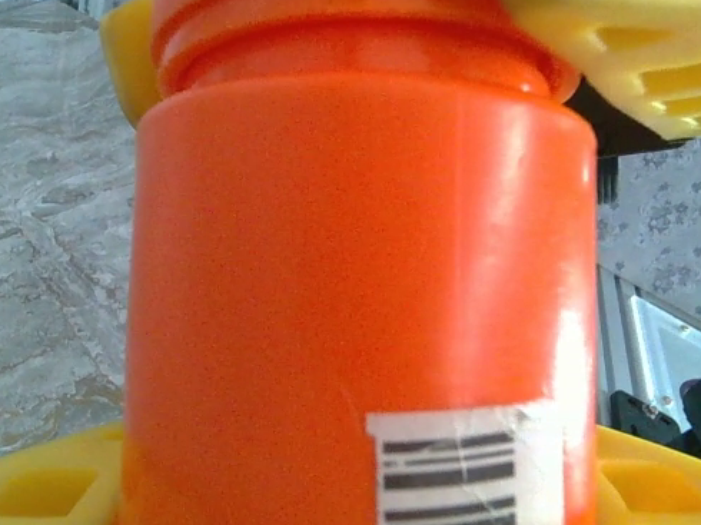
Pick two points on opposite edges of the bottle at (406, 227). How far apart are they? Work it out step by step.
Real size ≈ 4.7 cm
Edge pixels: (135, 227), (594, 227)
Apparent size = 594 − 135 = 459 px
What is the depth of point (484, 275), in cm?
4.8
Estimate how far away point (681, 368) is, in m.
0.615
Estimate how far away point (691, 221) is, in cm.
64.4
